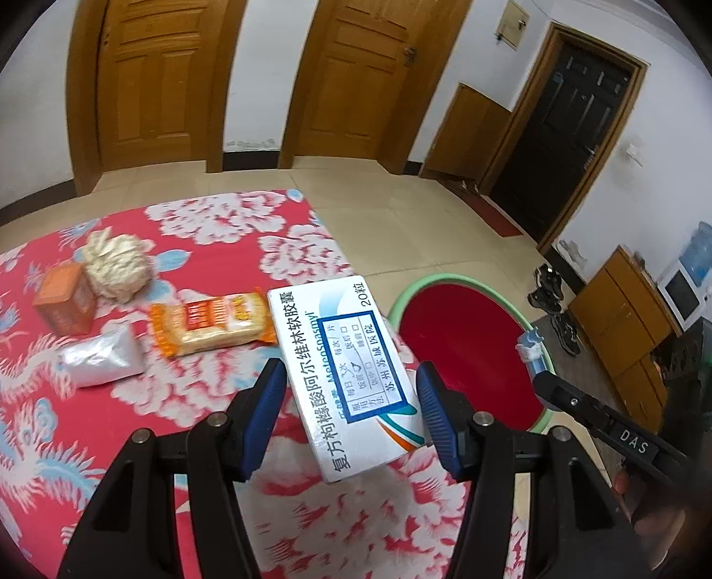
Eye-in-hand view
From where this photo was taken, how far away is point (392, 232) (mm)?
roughly 1426 mm
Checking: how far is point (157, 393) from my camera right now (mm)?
roughly 152 mm
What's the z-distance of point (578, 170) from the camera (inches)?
roughly 62.0 in
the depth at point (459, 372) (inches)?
roughly 19.0 in
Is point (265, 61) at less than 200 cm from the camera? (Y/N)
Y
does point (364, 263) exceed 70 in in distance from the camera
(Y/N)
N
